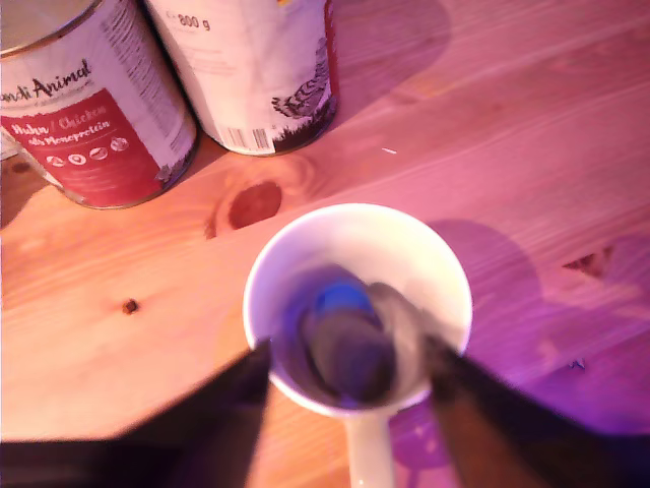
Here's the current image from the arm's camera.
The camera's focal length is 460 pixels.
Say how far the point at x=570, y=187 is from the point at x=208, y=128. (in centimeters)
My estimate is 22.2 cm.
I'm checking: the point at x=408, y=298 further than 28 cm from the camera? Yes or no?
No.
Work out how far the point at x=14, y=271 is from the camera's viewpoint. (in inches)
It's 10.7 in away.
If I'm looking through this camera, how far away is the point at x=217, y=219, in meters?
0.279 m.
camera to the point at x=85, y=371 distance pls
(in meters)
0.243 m from the camera.
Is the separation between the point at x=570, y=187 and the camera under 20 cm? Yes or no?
No.
